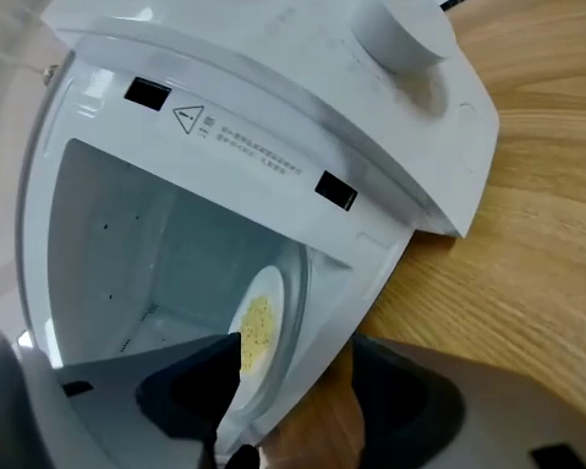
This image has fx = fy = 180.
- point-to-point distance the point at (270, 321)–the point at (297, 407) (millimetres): 102
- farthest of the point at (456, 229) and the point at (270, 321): point at (270, 321)
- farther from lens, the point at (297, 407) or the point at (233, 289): point at (233, 289)
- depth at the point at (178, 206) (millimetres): 289
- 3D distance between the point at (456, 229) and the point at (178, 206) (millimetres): 356
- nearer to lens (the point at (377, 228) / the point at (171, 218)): point at (377, 228)
